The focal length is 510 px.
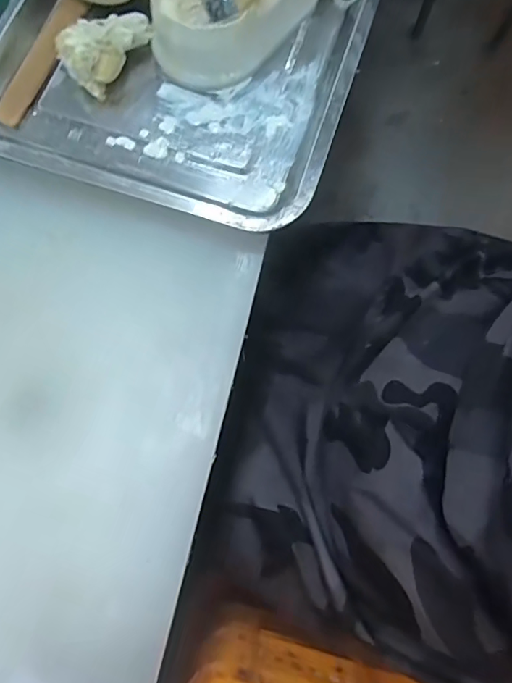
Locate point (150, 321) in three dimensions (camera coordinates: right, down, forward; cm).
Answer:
(-7.8, -1.6, 36.8)

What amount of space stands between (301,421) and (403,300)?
0.142m

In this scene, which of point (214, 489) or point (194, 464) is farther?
point (214, 489)

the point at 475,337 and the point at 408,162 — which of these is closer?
the point at 475,337

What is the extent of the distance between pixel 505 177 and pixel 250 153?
1128 millimetres

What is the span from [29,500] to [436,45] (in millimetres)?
1532

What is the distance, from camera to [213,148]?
38.2 cm

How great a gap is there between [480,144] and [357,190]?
0.327 m

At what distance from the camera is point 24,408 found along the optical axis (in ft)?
1.165

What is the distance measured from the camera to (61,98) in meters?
0.391

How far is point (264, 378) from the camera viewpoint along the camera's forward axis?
48.7cm

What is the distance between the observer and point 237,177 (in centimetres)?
37.9

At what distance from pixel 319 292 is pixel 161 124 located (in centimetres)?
21.6

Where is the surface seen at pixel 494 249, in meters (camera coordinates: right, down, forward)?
(0.222, -0.088, 0.480)

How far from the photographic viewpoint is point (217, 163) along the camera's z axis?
38.1 centimetres

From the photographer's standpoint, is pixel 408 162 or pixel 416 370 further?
pixel 408 162

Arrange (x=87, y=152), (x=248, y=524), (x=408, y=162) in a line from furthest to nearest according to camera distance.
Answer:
(x=408, y=162) → (x=248, y=524) → (x=87, y=152)

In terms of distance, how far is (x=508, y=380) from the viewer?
314mm

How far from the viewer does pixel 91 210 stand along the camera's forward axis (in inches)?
14.12

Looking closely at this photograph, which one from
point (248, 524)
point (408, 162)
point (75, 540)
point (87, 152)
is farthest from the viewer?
point (408, 162)

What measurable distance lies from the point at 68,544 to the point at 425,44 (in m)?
1.504

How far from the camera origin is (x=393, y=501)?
0.366m

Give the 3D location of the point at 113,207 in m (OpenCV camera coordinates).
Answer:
(-0.105, -0.099, 0.357)
